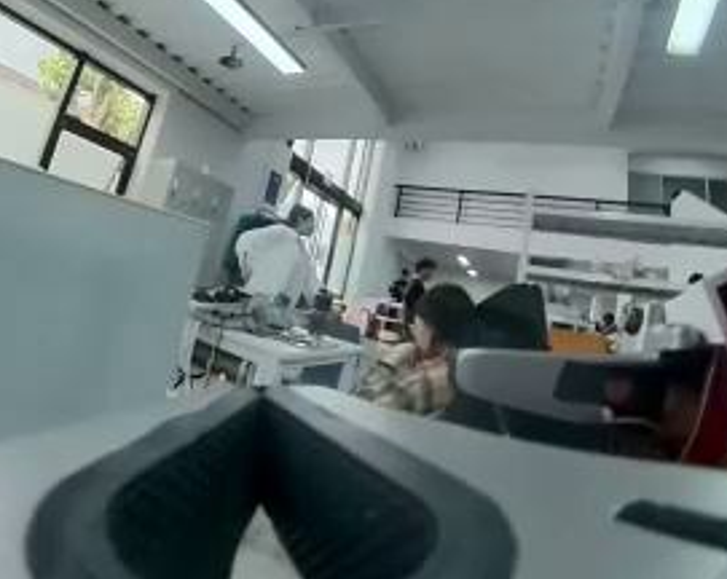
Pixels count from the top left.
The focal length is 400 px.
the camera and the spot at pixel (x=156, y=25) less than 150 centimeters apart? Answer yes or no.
no
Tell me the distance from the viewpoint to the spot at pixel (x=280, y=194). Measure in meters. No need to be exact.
5.23 meters from the camera.
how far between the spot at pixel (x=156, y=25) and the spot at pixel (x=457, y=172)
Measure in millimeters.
Looks like 4581 millimeters.
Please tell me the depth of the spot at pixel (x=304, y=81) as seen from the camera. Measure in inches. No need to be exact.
Depth: 142 inches.
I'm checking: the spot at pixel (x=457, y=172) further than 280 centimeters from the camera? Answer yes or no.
yes
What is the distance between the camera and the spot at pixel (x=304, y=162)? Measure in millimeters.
Estimated at 5380 millimeters.
